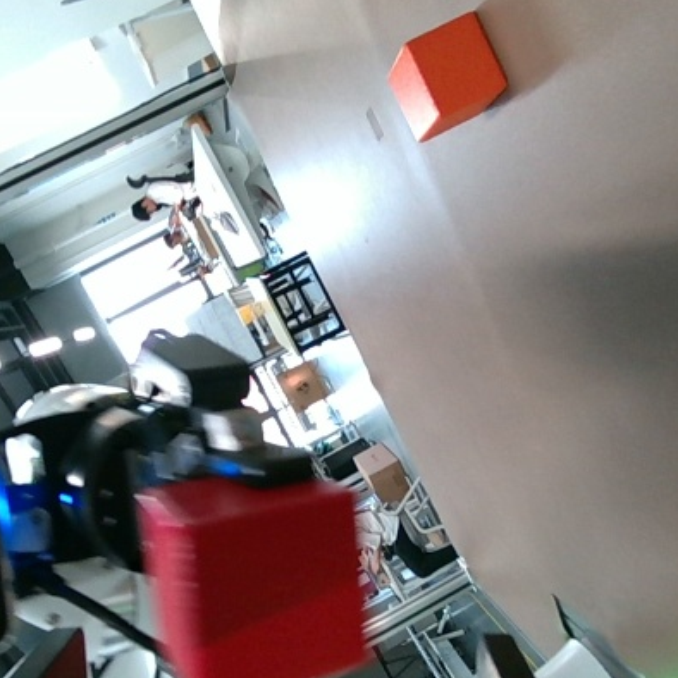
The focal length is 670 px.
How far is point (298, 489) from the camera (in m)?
0.229
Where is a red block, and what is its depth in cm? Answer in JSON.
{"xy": [444, 74], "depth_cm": 40.2}
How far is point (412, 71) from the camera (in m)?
0.409
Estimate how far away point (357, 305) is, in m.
1.177
